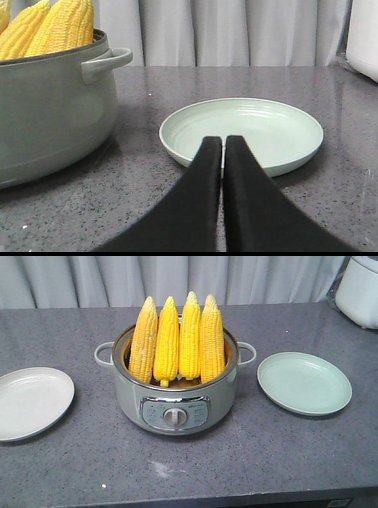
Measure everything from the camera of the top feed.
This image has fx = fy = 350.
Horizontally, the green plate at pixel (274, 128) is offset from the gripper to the right.
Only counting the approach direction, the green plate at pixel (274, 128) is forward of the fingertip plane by 30.4 centimeters.
